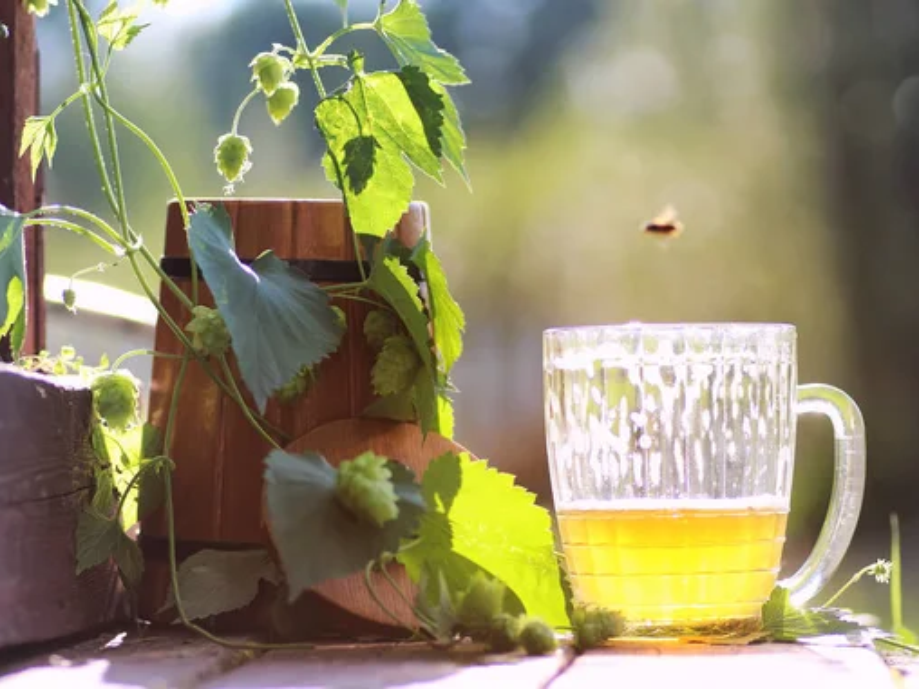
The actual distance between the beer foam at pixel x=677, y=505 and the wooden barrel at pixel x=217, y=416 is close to twenty-one centimetres.
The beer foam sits ninety centimetres from the camera.
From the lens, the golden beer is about eighty-nine centimetres away.
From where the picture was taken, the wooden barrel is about ninety-five centimetres away.
